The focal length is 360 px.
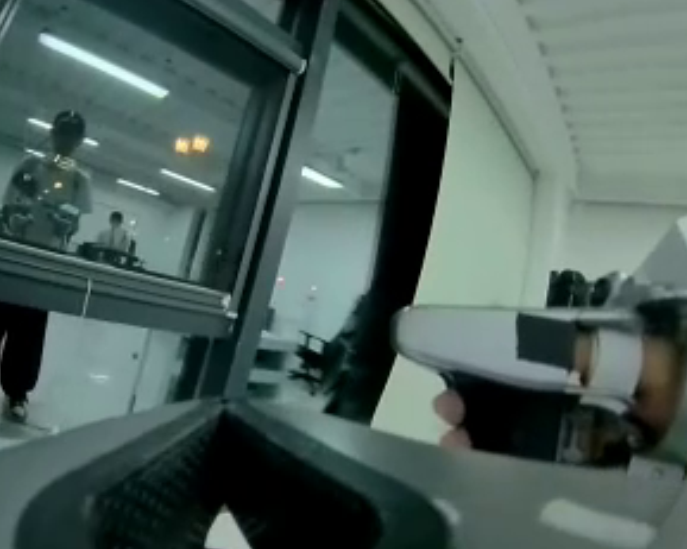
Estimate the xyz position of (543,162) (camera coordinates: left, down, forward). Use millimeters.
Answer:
(-1579, -808, 2719)

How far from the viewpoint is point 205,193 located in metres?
0.822

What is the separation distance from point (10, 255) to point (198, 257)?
1.453 ft

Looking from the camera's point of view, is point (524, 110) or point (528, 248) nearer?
point (524, 110)

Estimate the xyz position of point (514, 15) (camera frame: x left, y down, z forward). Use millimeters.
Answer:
(-948, -1240, 1575)

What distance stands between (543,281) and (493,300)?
799 mm

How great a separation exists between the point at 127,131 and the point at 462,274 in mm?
1627

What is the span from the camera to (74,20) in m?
0.491

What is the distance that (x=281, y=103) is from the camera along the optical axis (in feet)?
2.931

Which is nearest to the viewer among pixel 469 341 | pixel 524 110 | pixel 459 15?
pixel 469 341

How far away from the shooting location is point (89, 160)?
58.6cm

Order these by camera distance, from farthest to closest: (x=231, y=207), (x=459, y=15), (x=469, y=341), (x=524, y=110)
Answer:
1. (x=524, y=110)
2. (x=459, y=15)
3. (x=231, y=207)
4. (x=469, y=341)

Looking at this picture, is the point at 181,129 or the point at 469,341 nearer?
the point at 469,341

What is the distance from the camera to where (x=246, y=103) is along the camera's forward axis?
2.850ft

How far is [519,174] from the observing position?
102.80 inches

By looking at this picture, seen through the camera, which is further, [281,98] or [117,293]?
[281,98]

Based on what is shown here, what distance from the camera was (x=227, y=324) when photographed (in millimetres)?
876

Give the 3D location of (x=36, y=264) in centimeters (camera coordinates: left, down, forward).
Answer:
(55.6, -0.4, 50.1)

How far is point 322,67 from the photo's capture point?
0.952 meters

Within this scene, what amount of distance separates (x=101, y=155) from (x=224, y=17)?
45.0 cm

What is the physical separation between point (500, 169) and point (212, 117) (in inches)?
76.80

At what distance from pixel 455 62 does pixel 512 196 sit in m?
1.133

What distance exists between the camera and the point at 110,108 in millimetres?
599
